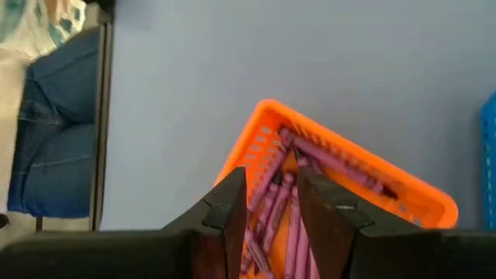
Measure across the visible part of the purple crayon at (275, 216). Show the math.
Physical size: about 6.6 cm
Endpoints: (264, 251), (290, 173)
Size in the image = sqrt((290 - 264)^2 + (251 - 173)^2) = 82 px
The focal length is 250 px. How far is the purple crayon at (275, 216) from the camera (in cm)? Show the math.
Depth = focal length * physical size / size in the image = 250 * 6.6 / 82 = 20.1 cm
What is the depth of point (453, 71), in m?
0.159
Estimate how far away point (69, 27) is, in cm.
158.4
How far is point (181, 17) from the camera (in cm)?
24.9
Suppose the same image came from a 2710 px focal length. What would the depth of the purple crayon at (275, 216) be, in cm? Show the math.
Depth = focal length * physical size / size in the image = 2710 * 6.6 / 82 = 218.1 cm
